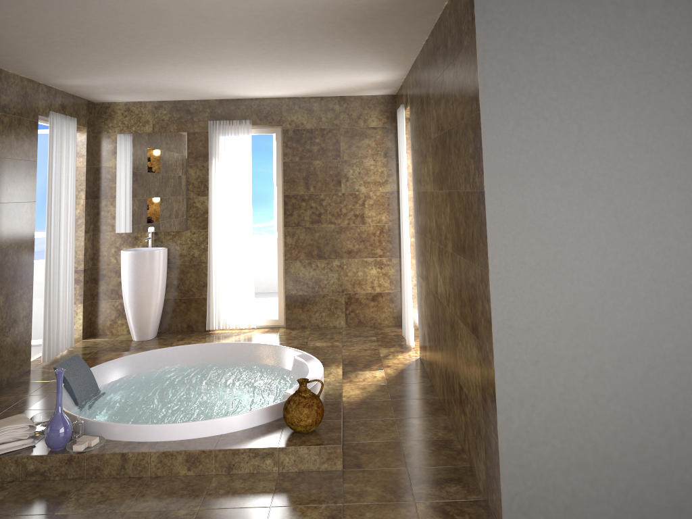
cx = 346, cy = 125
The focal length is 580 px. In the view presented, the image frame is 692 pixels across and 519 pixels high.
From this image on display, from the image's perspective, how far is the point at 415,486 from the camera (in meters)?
2.85

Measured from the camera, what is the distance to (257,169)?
72.9 ft

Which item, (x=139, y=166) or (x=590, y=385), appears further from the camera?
(x=139, y=166)

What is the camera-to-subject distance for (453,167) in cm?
329

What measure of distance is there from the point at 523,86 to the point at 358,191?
3.91 metres

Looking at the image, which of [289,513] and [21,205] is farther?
[21,205]

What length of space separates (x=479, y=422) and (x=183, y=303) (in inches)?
165

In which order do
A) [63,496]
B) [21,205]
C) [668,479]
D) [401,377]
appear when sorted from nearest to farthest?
1. [668,479]
2. [63,496]
3. [401,377]
4. [21,205]

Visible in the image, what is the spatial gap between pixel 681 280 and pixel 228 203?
4667 mm

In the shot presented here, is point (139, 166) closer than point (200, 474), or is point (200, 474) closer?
point (200, 474)

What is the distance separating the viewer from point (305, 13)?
3.48m

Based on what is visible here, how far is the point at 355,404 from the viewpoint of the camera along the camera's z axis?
3971 mm

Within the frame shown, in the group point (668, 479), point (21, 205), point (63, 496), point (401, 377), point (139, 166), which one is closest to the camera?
point (668, 479)

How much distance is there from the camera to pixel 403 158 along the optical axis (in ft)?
18.2

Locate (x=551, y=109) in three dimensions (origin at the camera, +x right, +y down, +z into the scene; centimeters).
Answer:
(93, -7, 264)

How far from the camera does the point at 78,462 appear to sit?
9.96ft

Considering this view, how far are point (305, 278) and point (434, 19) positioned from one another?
142 inches

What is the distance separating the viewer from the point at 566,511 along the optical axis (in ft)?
8.02

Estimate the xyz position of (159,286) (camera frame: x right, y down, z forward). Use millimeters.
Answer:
(-1897, 1640, 5950)

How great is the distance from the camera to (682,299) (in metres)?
2.55

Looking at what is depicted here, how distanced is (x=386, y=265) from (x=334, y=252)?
0.58 meters

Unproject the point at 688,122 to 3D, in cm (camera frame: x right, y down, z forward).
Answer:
(154, -1, 263)

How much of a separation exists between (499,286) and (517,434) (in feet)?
2.03
